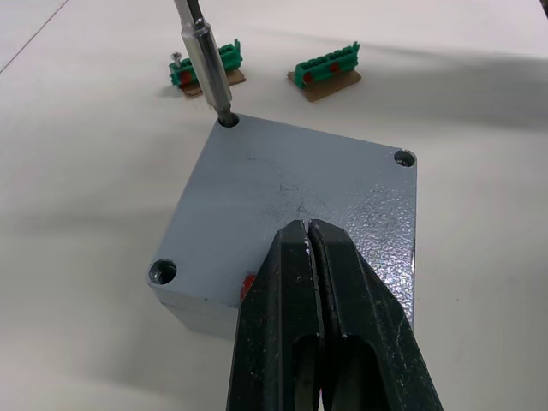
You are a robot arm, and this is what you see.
closest between the point at 181,258 and the grey lid at 282,171 ... The point at 181,258.
greater camera distance (the point at 376,160, the point at 159,285) ... The point at 376,160.
the point at 231,157/the point at 397,318 closer to camera ... The point at 397,318.
the point at 240,230 depth estimate ... 10.4 cm.
the point at 276,139 z-depth ... 12.7 cm.
